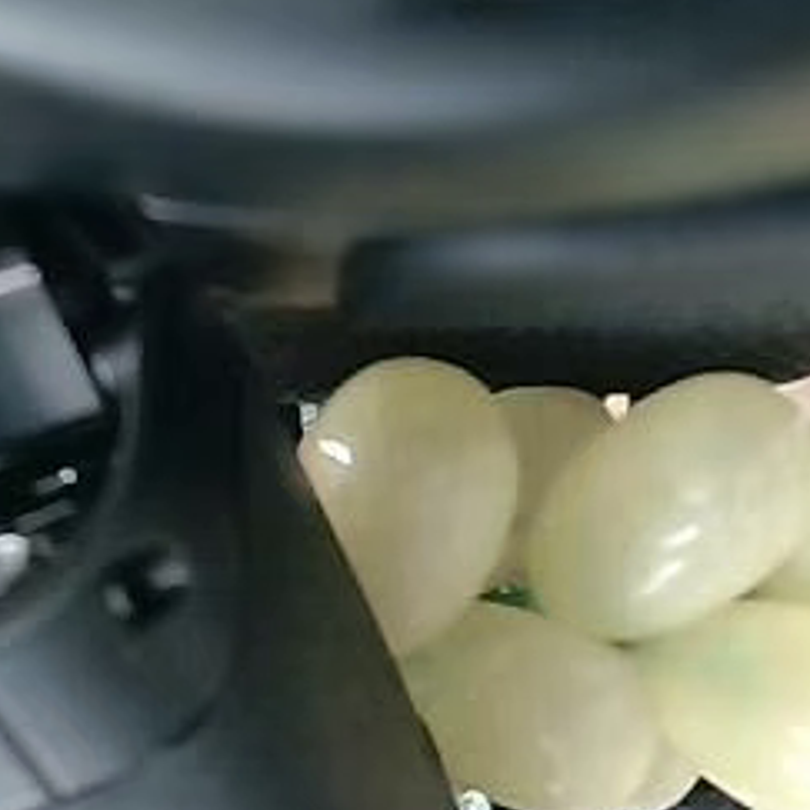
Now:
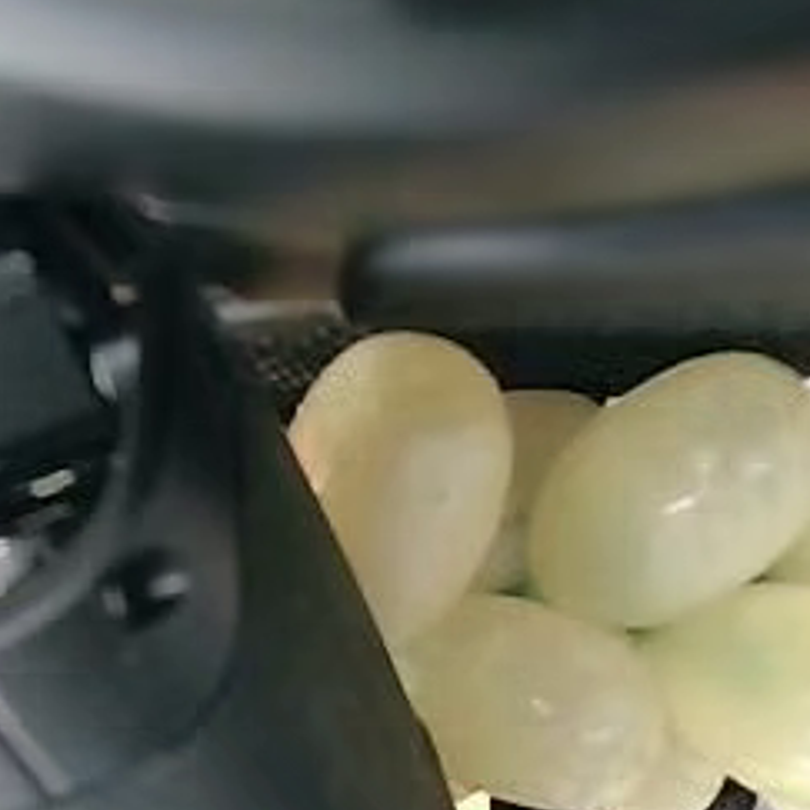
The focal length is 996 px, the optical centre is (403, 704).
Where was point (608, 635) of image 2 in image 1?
moved
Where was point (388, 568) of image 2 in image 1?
moved
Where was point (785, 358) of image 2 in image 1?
on the gripper
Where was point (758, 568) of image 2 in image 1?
moved
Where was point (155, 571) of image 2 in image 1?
on the gripper
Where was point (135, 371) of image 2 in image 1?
on the gripper
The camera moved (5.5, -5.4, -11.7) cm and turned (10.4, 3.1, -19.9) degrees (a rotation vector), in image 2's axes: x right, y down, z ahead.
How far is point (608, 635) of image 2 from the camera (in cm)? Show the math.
In image 1: it moved, so can't triangulate
Depth by eye ≈ 9.9 cm
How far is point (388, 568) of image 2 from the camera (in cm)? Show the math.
In image 1: it moved, so can't triangulate
Depth by eye ≈ 8.9 cm
